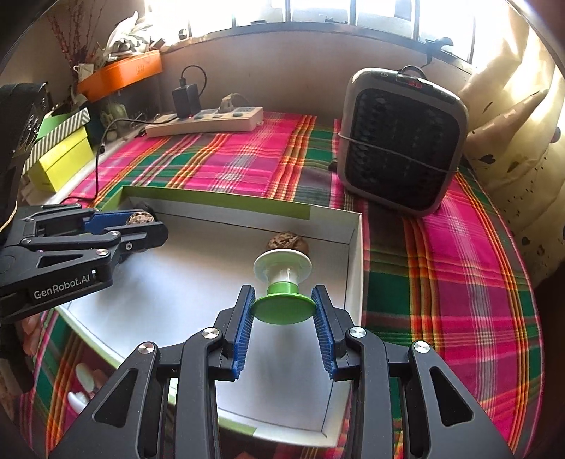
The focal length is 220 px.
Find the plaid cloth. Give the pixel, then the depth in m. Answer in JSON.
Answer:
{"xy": [458, 275], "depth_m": 0.149}

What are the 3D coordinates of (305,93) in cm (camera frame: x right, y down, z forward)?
(5.6, -32.0, 40.5)

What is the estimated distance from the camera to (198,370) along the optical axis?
56 mm

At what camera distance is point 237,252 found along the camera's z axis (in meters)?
0.170

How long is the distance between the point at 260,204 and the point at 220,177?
10.7 cm

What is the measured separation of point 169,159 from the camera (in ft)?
0.953

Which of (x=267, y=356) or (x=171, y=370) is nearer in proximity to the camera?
(x=171, y=370)

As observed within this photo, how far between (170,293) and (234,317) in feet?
0.285

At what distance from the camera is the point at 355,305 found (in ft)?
0.368

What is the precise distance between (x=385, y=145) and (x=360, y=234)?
0.286 feet

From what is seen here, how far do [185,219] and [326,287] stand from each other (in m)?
0.143

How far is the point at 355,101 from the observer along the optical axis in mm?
149

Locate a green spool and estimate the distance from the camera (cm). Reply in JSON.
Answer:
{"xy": [283, 286], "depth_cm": 10.5}

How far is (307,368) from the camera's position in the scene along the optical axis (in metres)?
0.113

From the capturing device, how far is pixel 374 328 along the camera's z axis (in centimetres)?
12.9

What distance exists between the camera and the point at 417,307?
13.6 centimetres

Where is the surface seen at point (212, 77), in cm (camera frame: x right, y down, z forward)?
(-17.5, -40.5, 42.4)

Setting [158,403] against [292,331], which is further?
[292,331]

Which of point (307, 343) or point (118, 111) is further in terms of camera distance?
point (118, 111)
